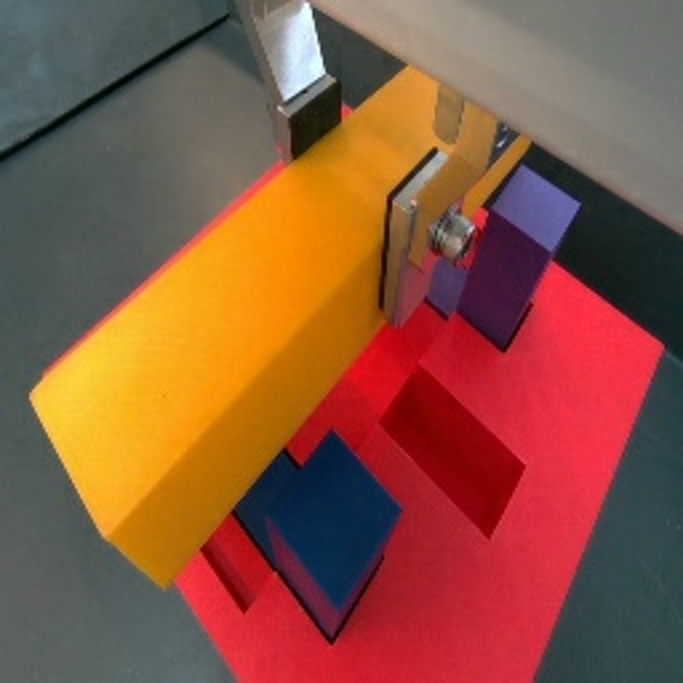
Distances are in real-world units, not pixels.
Between the point at (550, 337) and the point at (585, 260), the distance is 11.0 centimeters.
The range from the camera to the point at (25, 246) is 30.7 centimeters.
From the point at (161, 60) to the point at (433, 169) it is 39.8 centimeters.
In camera coordinates, the point at (161, 60) has a depth of 41.0 centimeters.
Measured from the camera, the farther of the point at (550, 337) and the point at (217, 396) is the point at (550, 337).
The depth of the point at (433, 169) is 11.2 centimeters.
